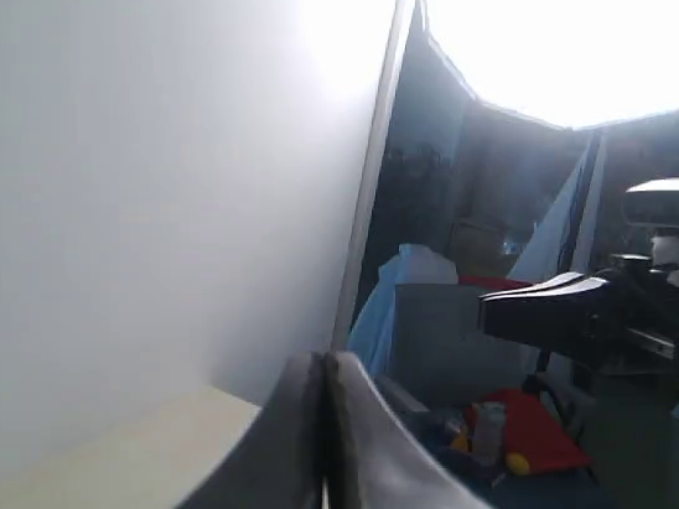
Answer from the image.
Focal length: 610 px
The Euclidean distance from the white wall panel at pixel (146, 188) to point (226, 145) measures 18.8 cm.
Of point (247, 280) and the white wall panel at pixel (146, 188), the more remote from the camera is point (247, 280).
Measured from the camera, the closer of point (226, 145) and point (31, 443) is point (31, 443).
The distance from the camera to point (125, 377) is 98.3 cm.
Point (482, 447) has a depth from the camera of 164.3 cm.
In camera coordinates, point (335, 149) has a depth of 139.1 cm.
Measured from the camera, point (348, 120) is 141.4 cm away.
